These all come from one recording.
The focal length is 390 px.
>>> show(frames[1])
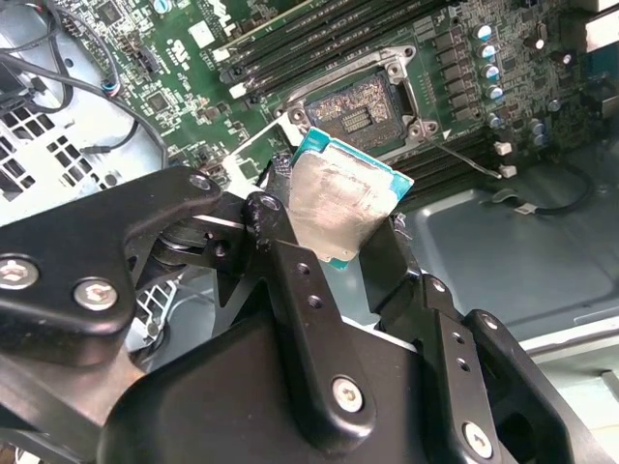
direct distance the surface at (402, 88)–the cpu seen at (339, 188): 15.1 cm.
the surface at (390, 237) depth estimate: 14.3 cm.
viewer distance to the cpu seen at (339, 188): 14.3 cm.
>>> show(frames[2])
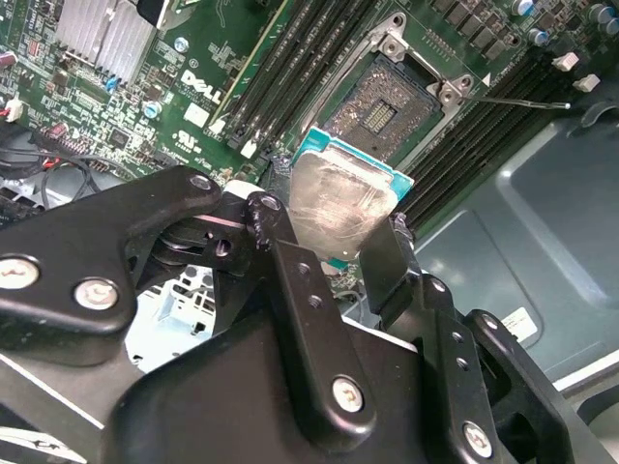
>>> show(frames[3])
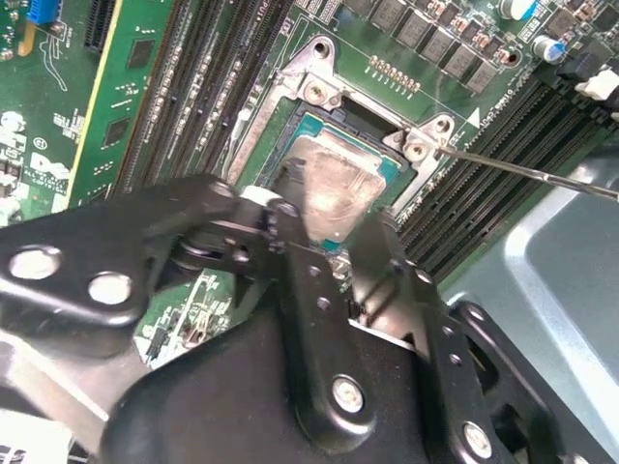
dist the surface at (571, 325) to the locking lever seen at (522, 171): 7.0 cm.
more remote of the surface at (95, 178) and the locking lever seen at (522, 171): The surface at (95, 178).
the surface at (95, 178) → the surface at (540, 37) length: 16.7 cm.
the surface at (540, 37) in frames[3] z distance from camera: 13.3 cm.
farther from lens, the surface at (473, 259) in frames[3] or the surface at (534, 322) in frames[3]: The surface at (473, 259) in frames[3].
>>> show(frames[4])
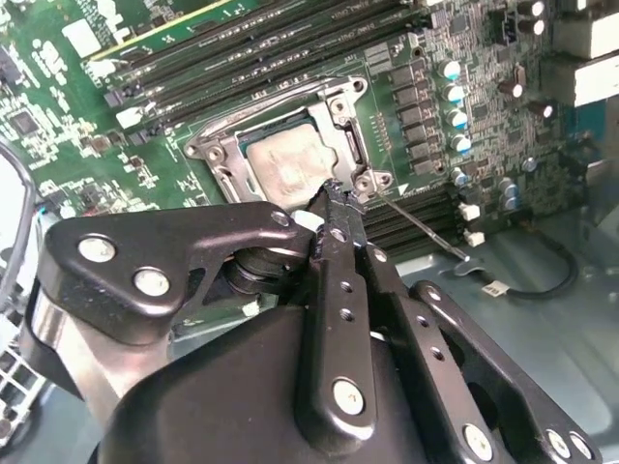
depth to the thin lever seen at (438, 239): 24.3 cm.
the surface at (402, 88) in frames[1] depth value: 25.9 cm.
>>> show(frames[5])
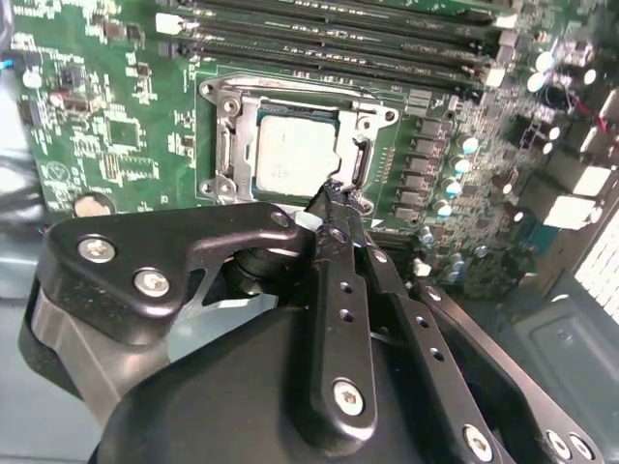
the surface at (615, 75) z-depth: 18.6 cm.
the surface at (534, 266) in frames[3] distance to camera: 16.7 cm.
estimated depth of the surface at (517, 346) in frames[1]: 10.7 cm.
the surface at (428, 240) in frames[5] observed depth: 23.5 cm.
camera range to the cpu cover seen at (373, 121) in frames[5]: 19.7 cm.
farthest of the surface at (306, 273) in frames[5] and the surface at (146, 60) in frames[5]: The surface at (146, 60) in frames[5].
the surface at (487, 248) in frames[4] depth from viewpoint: 24.1 cm.
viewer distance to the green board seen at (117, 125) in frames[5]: 20.3 cm.
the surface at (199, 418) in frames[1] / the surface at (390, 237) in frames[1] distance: 10.3 cm.
